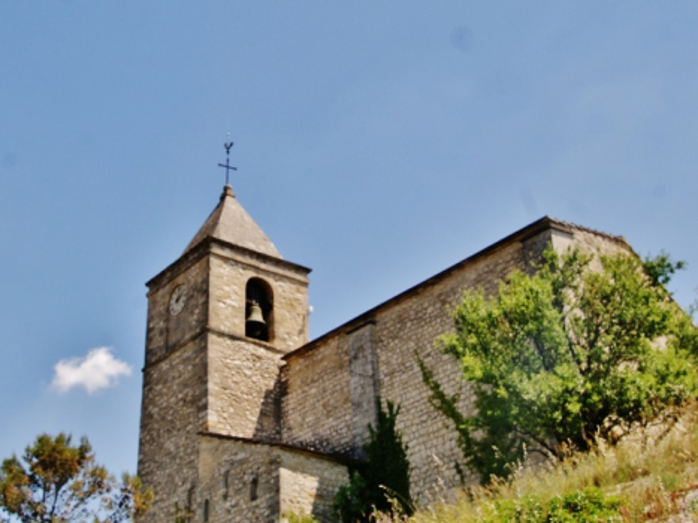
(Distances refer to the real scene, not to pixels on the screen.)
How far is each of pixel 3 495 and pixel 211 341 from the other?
7.78 m

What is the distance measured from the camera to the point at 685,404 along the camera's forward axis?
14888mm

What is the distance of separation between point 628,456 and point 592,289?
5.48m

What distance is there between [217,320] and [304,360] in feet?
7.45

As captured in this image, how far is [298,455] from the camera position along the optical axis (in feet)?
66.1

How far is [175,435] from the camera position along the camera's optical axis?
24.0m

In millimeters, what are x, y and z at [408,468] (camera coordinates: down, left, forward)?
(3970, -1140, 20244)

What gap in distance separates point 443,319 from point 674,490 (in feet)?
35.4

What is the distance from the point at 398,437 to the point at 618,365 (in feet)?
18.1

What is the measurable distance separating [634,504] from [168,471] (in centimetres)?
1521

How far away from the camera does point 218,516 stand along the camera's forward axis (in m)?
21.2

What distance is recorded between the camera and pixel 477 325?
16.8 m

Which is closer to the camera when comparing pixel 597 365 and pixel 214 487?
pixel 597 365

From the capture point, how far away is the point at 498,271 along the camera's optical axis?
20.1 metres

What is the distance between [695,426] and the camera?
1204 centimetres

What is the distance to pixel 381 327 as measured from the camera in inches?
879

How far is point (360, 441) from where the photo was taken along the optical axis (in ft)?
70.1

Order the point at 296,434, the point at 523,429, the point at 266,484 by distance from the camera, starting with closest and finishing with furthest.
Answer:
the point at 523,429 < the point at 266,484 < the point at 296,434

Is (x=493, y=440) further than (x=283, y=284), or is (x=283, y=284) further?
(x=283, y=284)

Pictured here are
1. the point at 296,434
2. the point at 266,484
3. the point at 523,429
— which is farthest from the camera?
the point at 296,434

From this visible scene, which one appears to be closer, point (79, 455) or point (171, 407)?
point (79, 455)

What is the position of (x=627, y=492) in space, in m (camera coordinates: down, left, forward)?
(2.38, -2.85, 11.03)

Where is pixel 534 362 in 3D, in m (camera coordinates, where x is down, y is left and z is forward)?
(1.56, -2.85, 16.42)
